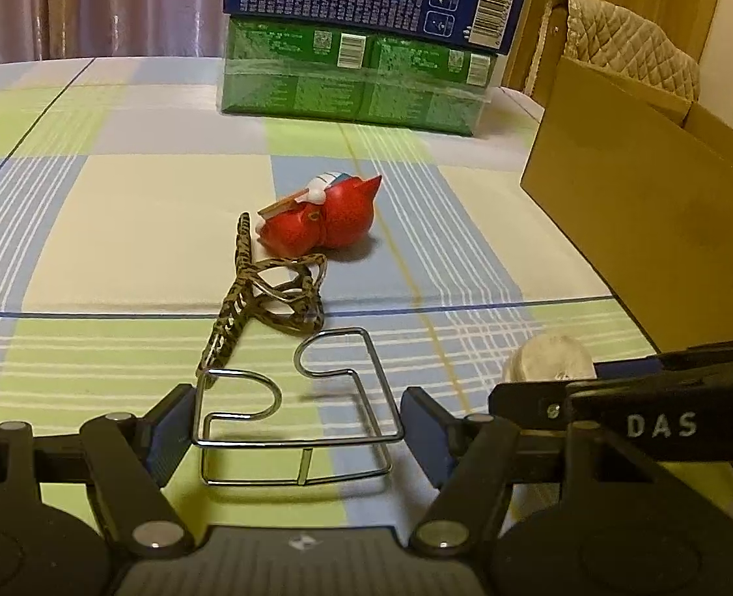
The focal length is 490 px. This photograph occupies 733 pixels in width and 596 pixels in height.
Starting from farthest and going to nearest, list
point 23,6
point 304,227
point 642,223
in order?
point 23,6, point 642,223, point 304,227

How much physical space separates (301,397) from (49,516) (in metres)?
0.160

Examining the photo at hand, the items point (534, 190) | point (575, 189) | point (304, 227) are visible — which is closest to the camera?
point (304, 227)

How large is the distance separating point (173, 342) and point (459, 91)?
375 millimetres

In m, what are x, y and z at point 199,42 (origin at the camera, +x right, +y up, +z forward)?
(-0.464, 0.740, 1.201)

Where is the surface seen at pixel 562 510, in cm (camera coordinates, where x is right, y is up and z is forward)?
(3.1, -3.3, 6.6)

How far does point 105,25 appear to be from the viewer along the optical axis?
1.055m

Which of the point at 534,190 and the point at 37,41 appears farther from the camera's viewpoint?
the point at 37,41

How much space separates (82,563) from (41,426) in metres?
0.153

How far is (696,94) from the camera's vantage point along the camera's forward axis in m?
0.731

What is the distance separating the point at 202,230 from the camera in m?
0.283

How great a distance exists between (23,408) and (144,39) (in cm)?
133.4

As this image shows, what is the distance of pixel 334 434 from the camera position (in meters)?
0.202

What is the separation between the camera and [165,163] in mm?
332

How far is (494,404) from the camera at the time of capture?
0.196 metres

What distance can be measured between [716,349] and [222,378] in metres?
0.230

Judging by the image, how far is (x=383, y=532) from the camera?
63mm

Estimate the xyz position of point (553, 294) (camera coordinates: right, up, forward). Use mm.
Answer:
(129, 2, 316)

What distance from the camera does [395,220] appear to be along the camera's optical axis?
337mm

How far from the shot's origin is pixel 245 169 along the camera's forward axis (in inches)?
13.73

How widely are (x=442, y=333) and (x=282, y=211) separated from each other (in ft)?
0.358

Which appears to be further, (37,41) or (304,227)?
(37,41)

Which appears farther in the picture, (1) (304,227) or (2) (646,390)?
(1) (304,227)
